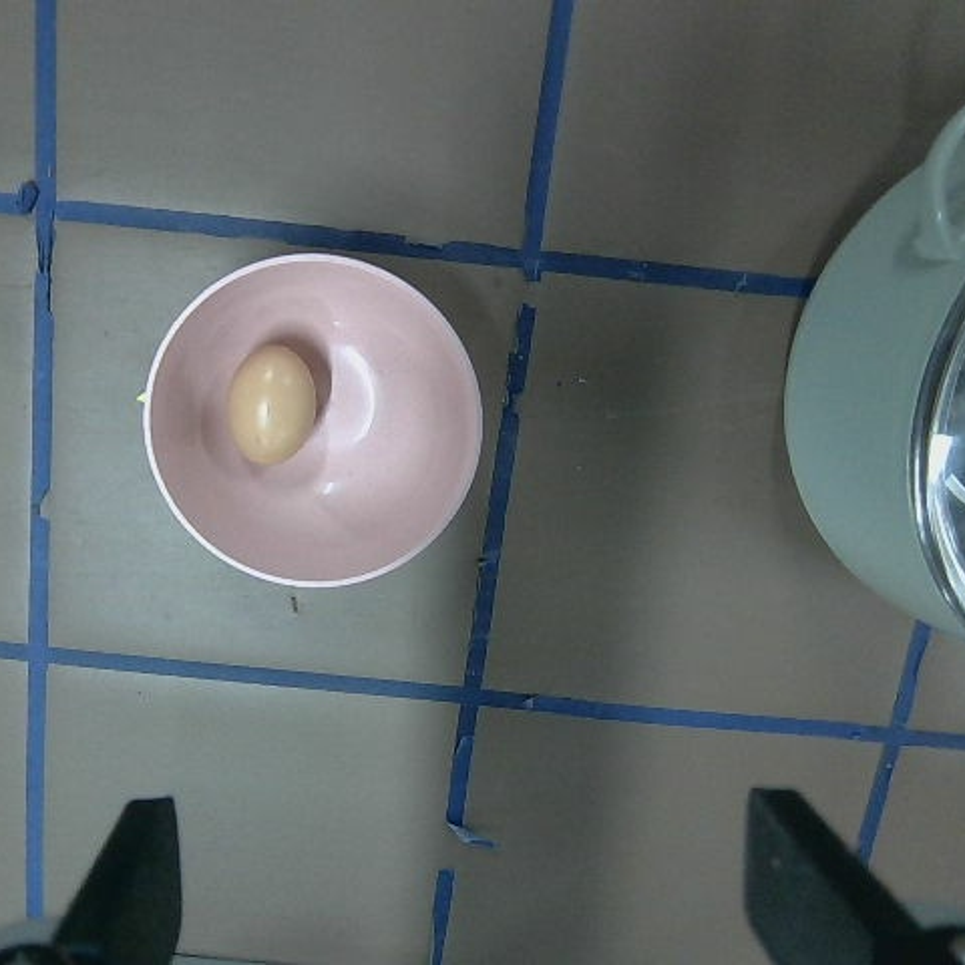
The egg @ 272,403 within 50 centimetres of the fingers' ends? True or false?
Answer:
True.
